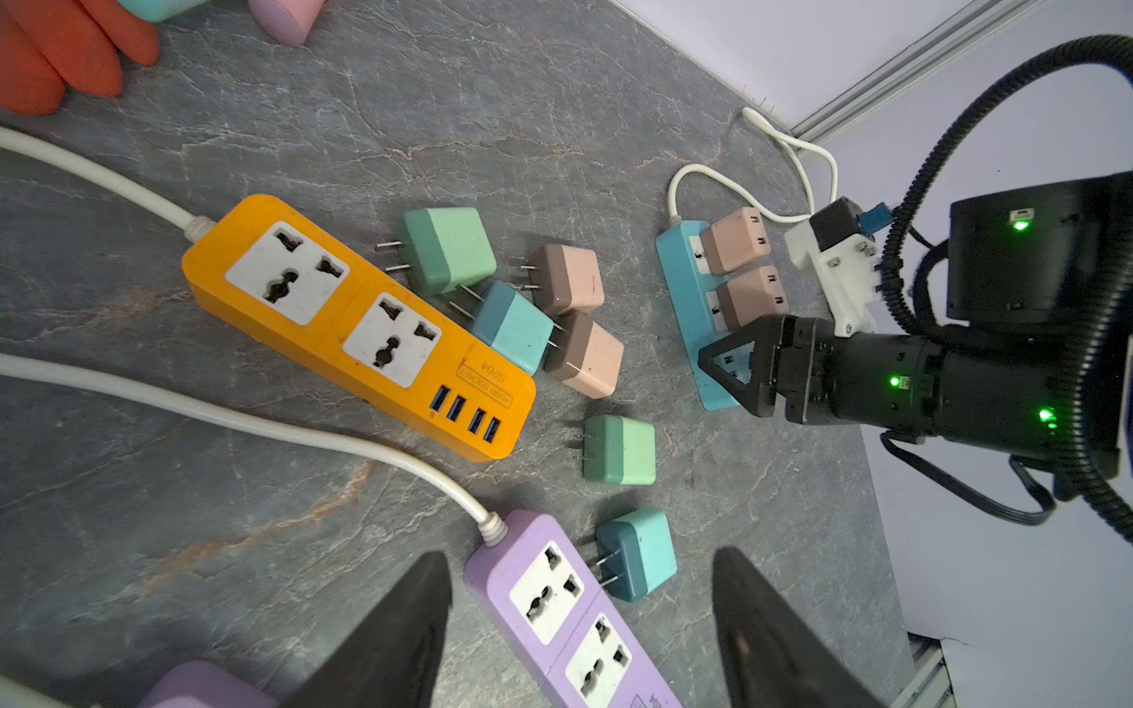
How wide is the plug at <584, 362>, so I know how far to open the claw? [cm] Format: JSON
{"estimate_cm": 4.8}
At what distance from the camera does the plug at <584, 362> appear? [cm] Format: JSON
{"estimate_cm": 26.0}
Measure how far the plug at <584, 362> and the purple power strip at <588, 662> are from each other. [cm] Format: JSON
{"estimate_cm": 15.5}
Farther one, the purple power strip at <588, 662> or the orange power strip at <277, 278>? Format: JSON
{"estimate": "purple power strip"}
